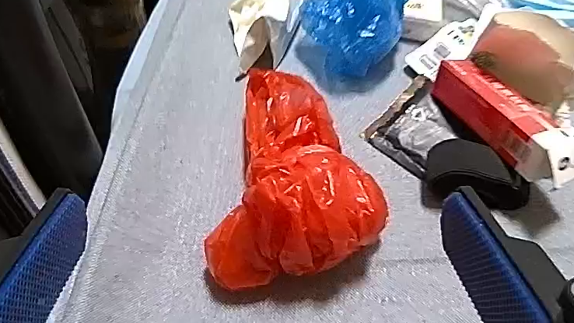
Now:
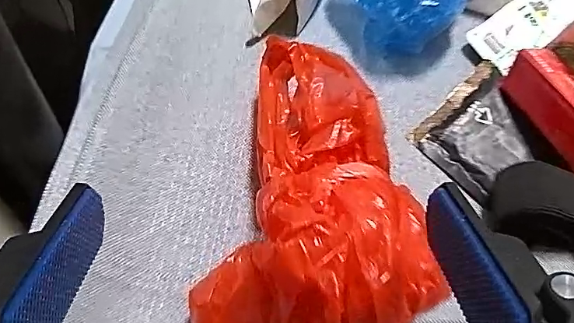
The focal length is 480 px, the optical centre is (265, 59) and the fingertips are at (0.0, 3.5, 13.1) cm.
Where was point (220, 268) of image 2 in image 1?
[224, 221]
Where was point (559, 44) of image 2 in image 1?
[476, 55]
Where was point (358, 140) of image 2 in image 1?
[314, 129]
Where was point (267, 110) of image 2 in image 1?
[251, 120]
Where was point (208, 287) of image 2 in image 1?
[216, 232]
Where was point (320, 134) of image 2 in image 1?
[287, 128]
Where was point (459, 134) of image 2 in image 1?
[400, 129]
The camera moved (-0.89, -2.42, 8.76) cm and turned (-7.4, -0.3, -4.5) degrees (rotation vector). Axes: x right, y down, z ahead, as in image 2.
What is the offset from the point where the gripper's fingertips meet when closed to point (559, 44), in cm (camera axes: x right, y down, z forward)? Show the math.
In image 1: (476, 55)
Lens distortion: too large to triangulate
Depth ≈ 22.9 cm
Right of the camera ≈ 16.2 cm
Down from the camera ≈ -0.8 cm
From the fingertips = (right, down, depth) - fingertips = (16.2, -0.8, 22.9) - (0.0, 3.5, 13.1) = (16.2, -4.3, 9.8) cm
Between the fingers? no
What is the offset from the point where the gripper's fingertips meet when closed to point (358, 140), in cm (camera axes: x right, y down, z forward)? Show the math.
In image 1: (314, 129)
Lens distortion: small
Without the rotation = (314, 129) rotated by (7.4, 0.3, 4.5) degrees = (313, 70)
Parallax in y = 70 - 140 = -70 px
Pixels from centre = 70 - 59 = 11 px
Depth = (focal length · move down - pixels from centre · move ahead) / parallax = (480 · (-2.42) - 11 · 8.76) / (-70) = (-1161.6 - 96.36) / (-70) = -1257.96 / (-70) = 18.0 cm
Right of the camera = (x - centre x) · depth / focal length = (358 - 265) · 18.0 / 480 = 3.5 cm
Down from the camera = (y - centre y) · depth / focal length = (140 - 59) · 18.0 / 480 = 3.0 cm
From the fingertips = (right, down, depth) - fingertips = (3.5, 3.0, 18.0) - (0.0, 3.5, 13.1) = (3.5, -0.5, 4.9) cm
Between the fingers? no
